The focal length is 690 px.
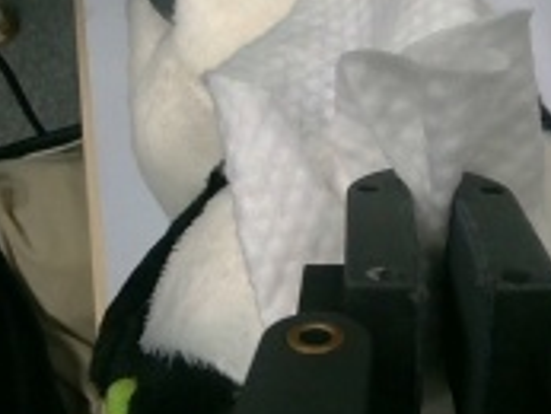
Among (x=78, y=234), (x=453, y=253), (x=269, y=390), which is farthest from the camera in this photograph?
(x=78, y=234)

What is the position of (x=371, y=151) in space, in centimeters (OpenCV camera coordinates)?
(1.6, -0.9, 11.1)

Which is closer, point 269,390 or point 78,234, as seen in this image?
point 269,390

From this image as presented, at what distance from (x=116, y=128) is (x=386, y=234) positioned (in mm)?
250

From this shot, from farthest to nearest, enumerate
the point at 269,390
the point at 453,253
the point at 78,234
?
the point at 78,234 → the point at 453,253 → the point at 269,390

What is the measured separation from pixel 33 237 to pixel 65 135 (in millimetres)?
165

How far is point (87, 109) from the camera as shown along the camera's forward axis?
328 mm

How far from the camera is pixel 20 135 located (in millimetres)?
1186

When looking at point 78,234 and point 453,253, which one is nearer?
point 453,253

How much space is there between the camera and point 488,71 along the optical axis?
0.10 meters

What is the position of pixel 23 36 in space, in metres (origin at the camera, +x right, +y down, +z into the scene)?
(-0.443, -0.305, 1.276)

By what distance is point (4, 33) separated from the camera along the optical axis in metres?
1.26

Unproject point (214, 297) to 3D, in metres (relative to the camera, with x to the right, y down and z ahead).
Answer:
(-0.009, 0.014, 0.107)

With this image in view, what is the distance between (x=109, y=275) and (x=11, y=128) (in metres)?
0.99

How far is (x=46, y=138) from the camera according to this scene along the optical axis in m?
0.56

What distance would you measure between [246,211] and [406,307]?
0.04 m

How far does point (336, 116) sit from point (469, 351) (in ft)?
0.17

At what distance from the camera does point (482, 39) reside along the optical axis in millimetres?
108

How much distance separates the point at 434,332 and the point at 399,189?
0.02 meters

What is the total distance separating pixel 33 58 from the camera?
125.1 cm

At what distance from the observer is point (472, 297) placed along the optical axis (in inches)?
3.08

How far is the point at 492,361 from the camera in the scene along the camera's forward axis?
2.88 inches
